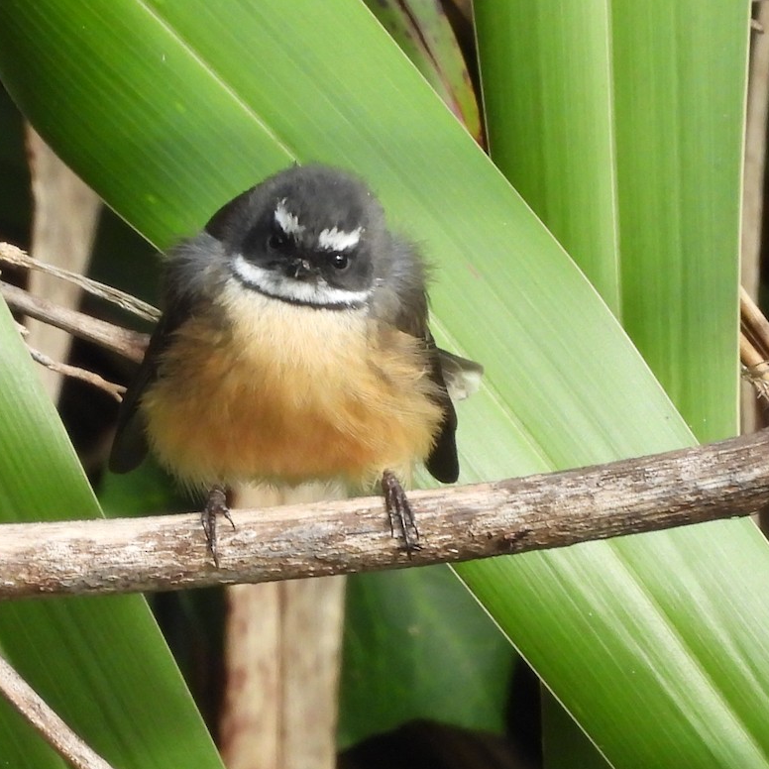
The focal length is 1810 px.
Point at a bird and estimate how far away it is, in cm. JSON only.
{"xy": [293, 354], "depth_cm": 30.3}
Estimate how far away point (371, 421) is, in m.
0.30
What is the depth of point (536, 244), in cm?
27.7
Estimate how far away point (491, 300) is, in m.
0.28
